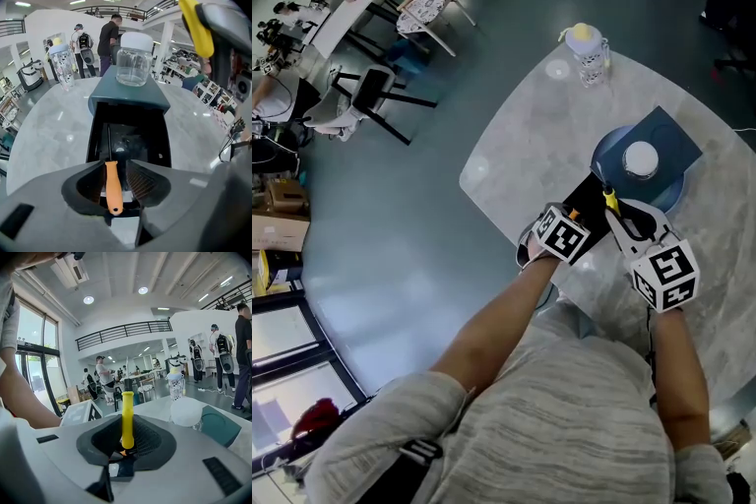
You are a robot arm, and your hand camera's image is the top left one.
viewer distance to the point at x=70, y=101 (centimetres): 24.1
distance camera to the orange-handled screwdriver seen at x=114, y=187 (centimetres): 10.3
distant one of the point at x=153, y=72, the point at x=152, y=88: point at x=153, y=72
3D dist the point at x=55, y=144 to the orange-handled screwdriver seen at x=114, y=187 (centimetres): 18.1
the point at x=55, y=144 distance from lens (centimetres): 14.3
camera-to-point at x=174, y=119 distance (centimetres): 27.1
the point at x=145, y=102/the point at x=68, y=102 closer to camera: point at x=145, y=102
